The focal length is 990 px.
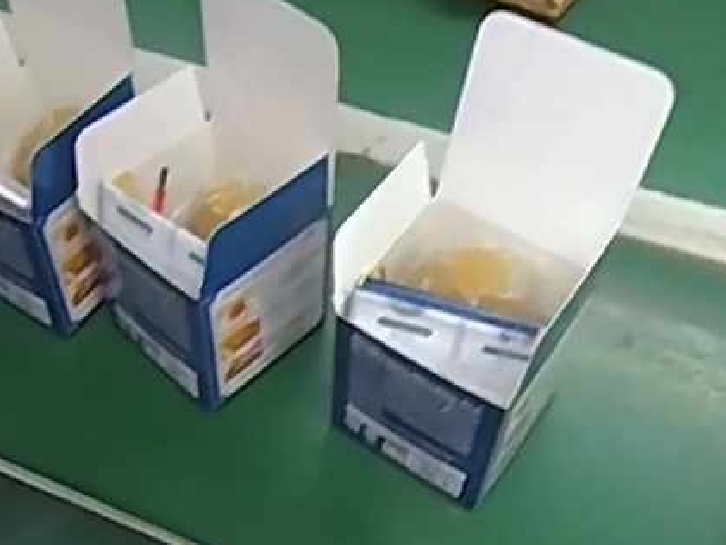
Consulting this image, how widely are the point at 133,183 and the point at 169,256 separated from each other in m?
0.047

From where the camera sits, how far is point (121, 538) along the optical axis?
1.432ft

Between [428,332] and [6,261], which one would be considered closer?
[428,332]

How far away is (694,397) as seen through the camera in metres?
0.504

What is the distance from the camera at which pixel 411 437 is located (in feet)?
1.474

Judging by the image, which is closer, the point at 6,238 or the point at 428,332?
the point at 428,332

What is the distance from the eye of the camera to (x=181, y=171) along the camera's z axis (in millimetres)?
484

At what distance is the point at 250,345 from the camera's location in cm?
47.2

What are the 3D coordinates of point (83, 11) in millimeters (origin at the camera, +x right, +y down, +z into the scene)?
(-130, -122, 451)

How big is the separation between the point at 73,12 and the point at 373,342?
20.9 cm

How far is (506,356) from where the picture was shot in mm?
412

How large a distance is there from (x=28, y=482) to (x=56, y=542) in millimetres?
31

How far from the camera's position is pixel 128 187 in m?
0.457

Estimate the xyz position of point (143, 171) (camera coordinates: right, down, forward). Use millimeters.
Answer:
(-105, -48, 462)

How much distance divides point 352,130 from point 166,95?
0.149m

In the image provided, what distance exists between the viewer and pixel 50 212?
447 millimetres

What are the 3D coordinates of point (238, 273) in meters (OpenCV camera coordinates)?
(-0.055, 0.000, 0.428)

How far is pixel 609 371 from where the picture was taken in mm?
508

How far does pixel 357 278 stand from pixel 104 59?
0.164 m

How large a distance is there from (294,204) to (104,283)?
0.141 m
